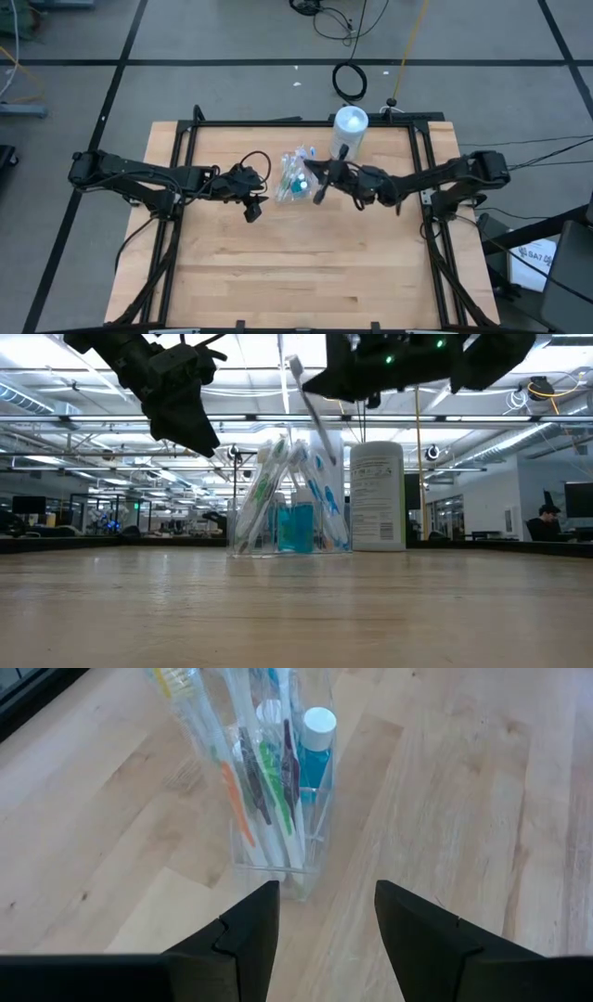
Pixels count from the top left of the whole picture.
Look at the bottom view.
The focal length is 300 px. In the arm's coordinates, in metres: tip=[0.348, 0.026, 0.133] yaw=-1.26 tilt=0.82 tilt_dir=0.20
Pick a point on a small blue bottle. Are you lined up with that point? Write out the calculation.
Small blue bottle: pixel (315, 746)
Where the gripper would land if it went straight down: (292, 942)
Offset right in the image ≈ 0.007 m
Offset up in the image ≈ 0.117 m
Image right, in the arm's axes = (cos(yaw), sin(yaw)) = (cos(-1.26), sin(-1.26)) = (0.306, -0.952)
Image up, in the arm's axes = (-sin(yaw), cos(yaw)) = (0.952, 0.306)
Move = offset right * image right + offset up * image up = 0.007 * (0.306, -0.952) + 0.117 * (0.952, 0.306) = (0.114, 0.029) m
Target = tip + move = (0.348, 0.026) + (0.114, 0.029) = (0.462, 0.055) m
Length of the move = sqrt(0.114^2 + 0.029^2) = 0.118 m
Lined up (within 0.02 m)? 0.118 >= 0.02, so no
